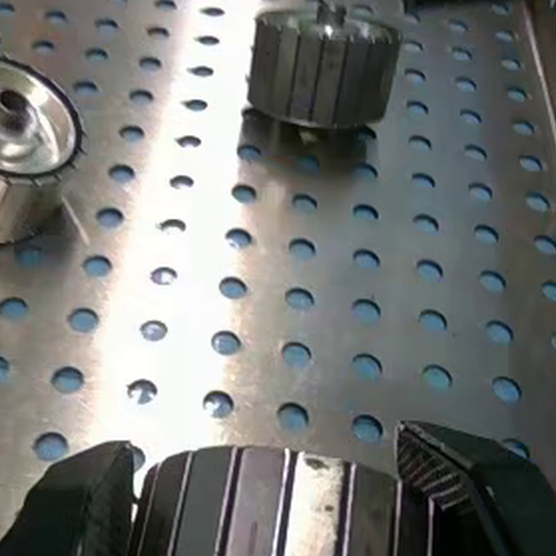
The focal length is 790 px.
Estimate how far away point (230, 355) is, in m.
0.194
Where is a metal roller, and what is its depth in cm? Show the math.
Location: (323, 62)
Edge pixels: (253, 52), (392, 80)
Size in pixels = √((392 − 253)² + (80 − 52)²) = 142 px
True size ≈ 3.9 cm
Depth = focal length × true size / size in pixels = 790 × 3.9 / 142 = 21.7 cm
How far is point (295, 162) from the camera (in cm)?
23.0
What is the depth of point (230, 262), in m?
0.209
